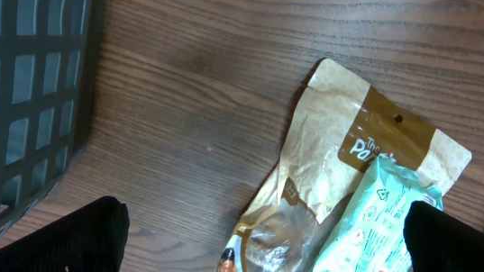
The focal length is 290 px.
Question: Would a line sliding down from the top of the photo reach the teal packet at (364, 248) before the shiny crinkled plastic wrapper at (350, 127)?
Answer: no

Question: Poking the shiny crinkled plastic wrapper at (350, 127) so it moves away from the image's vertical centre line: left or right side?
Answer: left

